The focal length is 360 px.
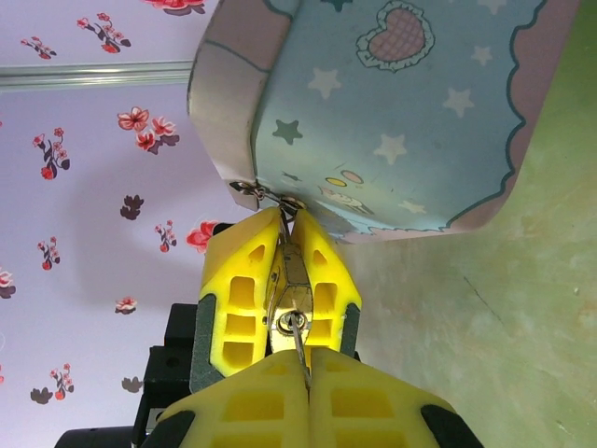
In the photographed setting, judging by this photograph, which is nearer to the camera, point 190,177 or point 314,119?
point 314,119

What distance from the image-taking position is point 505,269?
0.544 feet

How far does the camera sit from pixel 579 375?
5.09 inches

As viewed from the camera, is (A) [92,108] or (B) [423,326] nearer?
(B) [423,326]

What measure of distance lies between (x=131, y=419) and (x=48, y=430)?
16.2 cm

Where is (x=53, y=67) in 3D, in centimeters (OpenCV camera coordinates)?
(-53.5, -33.9, 77.7)

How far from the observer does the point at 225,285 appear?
12.7 centimetres

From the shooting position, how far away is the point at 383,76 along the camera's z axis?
0.084m

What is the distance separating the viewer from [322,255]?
0.132 meters

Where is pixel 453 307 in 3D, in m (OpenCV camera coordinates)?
(0.091, 0.049, 0.215)

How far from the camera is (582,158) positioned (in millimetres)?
122

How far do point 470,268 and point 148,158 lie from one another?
2.529 feet

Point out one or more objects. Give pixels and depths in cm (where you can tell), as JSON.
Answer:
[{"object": "brass padlock", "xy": [297, 280], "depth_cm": 11.4}, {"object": "thin grey key", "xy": [300, 347]}]

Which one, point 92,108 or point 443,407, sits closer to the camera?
point 443,407

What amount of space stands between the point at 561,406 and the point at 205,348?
0.138 metres

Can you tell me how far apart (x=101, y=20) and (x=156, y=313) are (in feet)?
1.901

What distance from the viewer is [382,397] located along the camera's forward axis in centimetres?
7.0

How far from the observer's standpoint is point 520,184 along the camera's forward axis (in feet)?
0.499
